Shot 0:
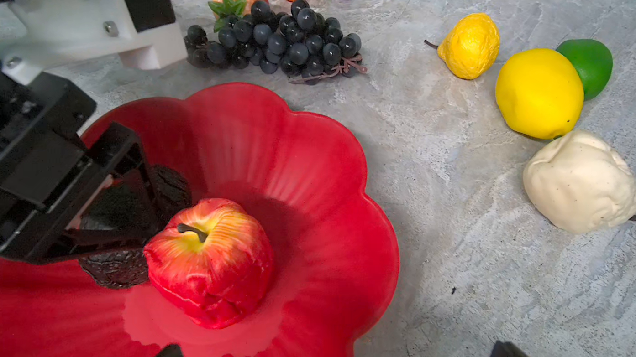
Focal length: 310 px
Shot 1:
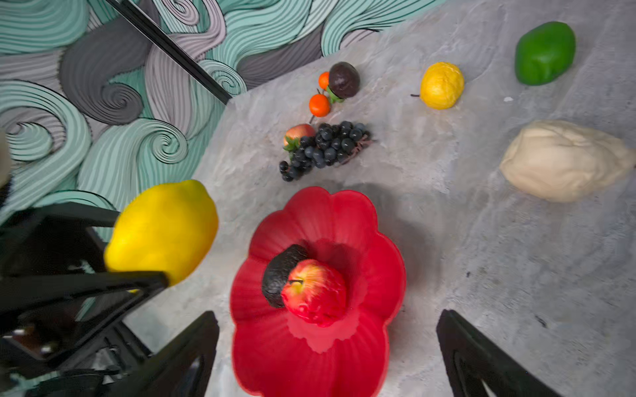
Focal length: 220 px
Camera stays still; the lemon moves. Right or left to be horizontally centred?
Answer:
right
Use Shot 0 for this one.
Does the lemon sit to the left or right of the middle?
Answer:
right
